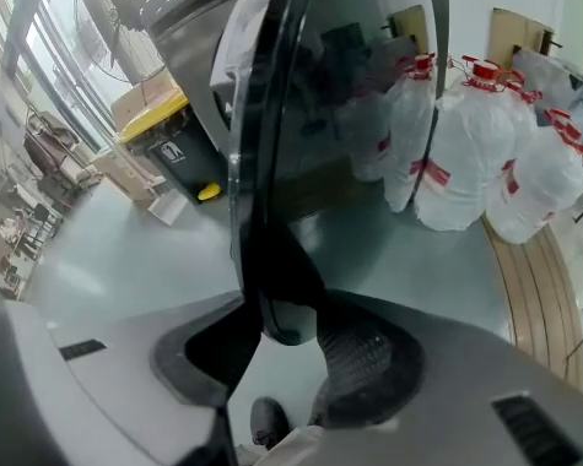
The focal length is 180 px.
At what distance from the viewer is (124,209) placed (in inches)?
50.71

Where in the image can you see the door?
(324, 80)

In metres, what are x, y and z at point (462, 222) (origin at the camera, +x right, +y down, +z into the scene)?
(0.593, -0.014, 0.515)

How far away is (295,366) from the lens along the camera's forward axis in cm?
54.9

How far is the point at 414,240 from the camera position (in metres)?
0.598

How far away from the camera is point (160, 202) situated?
1.046 metres

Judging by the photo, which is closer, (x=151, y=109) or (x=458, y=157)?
(x=458, y=157)

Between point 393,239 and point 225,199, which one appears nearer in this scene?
point 393,239

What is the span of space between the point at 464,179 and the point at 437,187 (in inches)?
3.52

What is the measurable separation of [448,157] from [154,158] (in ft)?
3.656

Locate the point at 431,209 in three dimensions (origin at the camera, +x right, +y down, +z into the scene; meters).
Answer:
(0.470, -0.066, 0.536)

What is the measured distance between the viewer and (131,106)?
89.1 cm

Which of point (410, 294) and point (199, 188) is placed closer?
point (410, 294)

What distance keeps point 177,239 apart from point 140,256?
314 mm

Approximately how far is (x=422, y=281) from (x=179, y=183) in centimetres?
114.5

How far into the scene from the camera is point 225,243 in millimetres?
844

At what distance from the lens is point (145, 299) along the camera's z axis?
2.666 ft

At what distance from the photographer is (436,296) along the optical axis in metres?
0.508
